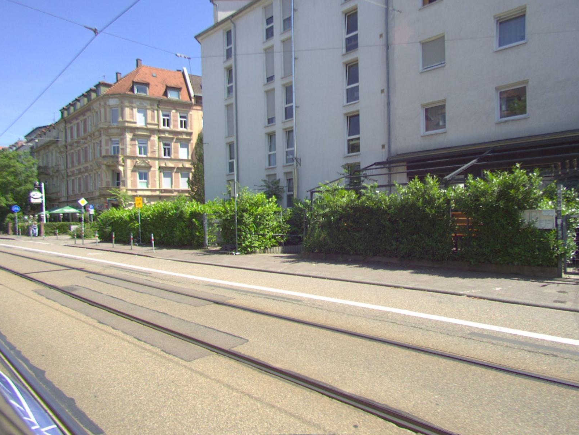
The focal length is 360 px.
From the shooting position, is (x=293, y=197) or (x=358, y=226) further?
(x=293, y=197)

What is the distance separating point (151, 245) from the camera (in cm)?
1812

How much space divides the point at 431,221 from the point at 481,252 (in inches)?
61.5

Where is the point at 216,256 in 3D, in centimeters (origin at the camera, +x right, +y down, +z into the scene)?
(-325, 171, 1641)

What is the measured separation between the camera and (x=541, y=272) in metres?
8.42

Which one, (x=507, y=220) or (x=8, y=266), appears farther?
(x=8, y=266)

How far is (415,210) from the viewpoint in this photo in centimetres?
1052

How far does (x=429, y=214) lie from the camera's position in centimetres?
989

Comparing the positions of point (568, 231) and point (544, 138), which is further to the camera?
point (544, 138)

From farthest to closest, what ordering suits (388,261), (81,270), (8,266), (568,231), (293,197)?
1. (293,197)
2. (8,266)
3. (81,270)
4. (388,261)
5. (568,231)

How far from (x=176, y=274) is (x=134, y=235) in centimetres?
1354

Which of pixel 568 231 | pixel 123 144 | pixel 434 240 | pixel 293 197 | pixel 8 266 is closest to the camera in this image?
pixel 568 231

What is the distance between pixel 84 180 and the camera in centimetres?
4745

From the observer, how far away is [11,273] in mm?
11759

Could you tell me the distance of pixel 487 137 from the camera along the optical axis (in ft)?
47.6

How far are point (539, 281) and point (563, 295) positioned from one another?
1.41 metres

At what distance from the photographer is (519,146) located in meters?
13.0

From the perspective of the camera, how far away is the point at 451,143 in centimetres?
1551

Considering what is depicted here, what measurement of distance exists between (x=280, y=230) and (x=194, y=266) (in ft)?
17.2

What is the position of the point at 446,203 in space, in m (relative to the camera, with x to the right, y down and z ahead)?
(4.42, -0.37, 9.95)

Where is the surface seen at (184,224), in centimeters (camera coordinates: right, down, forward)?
(-563, 36, 1962)

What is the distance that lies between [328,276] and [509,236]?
15.6 feet

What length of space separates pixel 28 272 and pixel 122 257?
593 centimetres
